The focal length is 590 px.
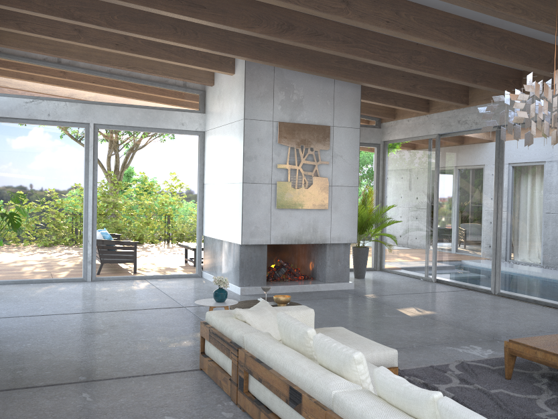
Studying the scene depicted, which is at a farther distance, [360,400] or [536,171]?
[536,171]

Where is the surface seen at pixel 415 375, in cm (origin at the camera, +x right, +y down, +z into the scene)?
(116, 141, 501)

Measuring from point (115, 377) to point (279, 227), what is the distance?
15.5 ft

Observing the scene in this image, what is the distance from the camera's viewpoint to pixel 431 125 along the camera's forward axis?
35.9 ft

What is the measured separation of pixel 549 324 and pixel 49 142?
8078 mm

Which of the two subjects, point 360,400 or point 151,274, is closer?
point 360,400

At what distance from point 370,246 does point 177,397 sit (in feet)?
27.9

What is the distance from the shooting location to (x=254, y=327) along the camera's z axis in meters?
4.74

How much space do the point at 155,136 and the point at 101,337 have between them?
5.13 m

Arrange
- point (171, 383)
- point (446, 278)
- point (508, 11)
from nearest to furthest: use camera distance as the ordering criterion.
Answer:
1. point (171, 383)
2. point (508, 11)
3. point (446, 278)

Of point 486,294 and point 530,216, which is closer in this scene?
point 530,216

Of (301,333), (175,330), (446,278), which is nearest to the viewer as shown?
(301,333)

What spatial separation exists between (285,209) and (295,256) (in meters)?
1.80

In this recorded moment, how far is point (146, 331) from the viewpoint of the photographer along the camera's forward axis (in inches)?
259

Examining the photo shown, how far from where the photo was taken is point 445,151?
1076 cm

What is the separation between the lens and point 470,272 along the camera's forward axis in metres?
10.1

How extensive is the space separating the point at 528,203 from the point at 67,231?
7.48 m

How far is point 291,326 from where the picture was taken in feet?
13.1

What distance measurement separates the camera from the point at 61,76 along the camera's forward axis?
10.0 meters

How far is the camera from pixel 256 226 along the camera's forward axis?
917cm

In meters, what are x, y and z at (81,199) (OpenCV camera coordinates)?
(-3.34, -0.17, 10.21)

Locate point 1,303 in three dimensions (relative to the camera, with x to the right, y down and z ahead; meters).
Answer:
(-3.72, 1.26, 8.11)

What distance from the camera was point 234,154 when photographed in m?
9.44
